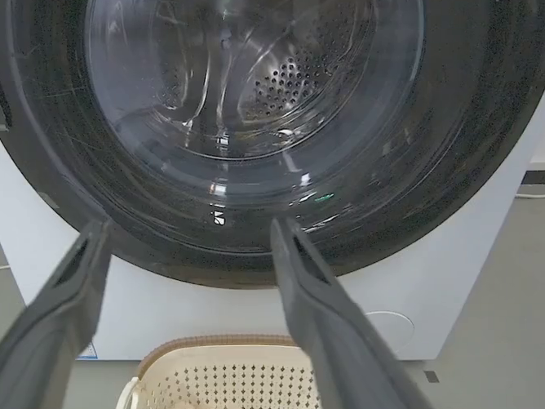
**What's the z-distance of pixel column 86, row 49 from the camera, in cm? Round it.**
Roughly 35 cm.

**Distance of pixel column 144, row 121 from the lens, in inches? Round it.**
Roughly 16 in.

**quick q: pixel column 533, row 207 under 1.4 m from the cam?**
Yep.

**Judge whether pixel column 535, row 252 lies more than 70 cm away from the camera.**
Yep.

